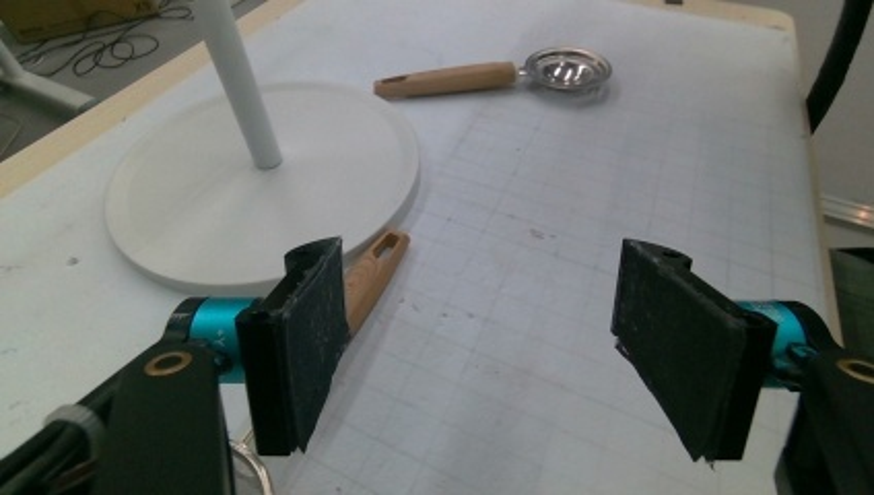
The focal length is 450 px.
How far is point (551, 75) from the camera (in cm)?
38.1
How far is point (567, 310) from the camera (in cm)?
24.5
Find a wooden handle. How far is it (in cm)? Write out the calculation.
Pixel: (481, 77)
Edges: (373, 89), (517, 72)
Size in pixels = √((517 - 373)² + (89 - 72)²) = 145 px
Real size ≈ 12.0 cm
Distance from the camera = focal length · real size / size in pixels = 450 · 12.0 / 145 = 37.2 cm
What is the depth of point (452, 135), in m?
0.34
